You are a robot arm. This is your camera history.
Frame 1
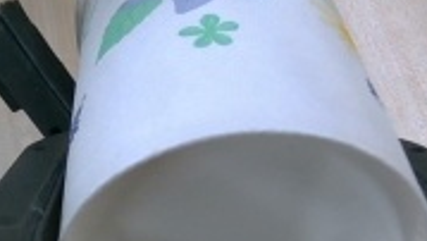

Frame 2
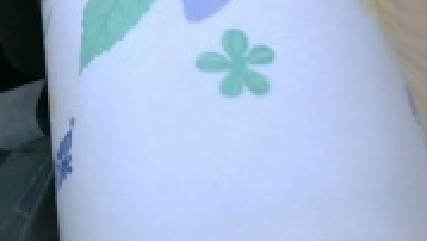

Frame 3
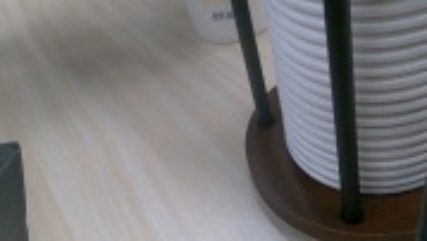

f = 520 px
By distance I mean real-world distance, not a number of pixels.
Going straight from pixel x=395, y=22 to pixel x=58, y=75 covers 9 inches.
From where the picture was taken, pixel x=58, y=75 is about 13 inches away.
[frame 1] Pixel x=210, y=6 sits 3 inches from the camera.
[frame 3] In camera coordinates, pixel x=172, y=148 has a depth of 10 inches.
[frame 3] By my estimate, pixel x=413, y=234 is 7 inches from the camera.
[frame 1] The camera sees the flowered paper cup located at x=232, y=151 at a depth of 2 inches.
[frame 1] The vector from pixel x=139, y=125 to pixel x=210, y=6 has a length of 1 inch.
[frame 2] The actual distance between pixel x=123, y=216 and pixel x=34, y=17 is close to 2 inches.
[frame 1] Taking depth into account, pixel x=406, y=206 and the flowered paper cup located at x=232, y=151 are 1 inch apart.
